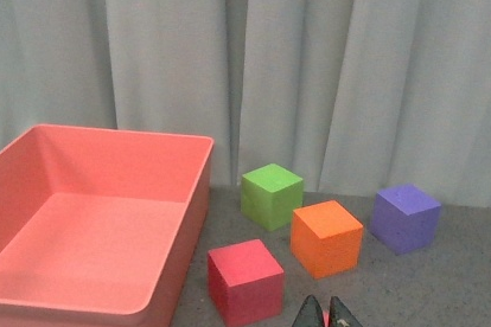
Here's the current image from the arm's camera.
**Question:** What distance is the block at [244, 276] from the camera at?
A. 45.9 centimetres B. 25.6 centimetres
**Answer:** A. 45.9 centimetres

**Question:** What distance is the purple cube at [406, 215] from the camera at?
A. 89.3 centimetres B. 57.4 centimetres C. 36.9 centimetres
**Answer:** B. 57.4 centimetres

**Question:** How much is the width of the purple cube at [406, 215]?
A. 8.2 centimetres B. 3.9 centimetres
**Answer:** A. 8.2 centimetres

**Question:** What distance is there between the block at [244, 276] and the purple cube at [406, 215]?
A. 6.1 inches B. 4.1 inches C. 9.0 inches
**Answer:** C. 9.0 inches

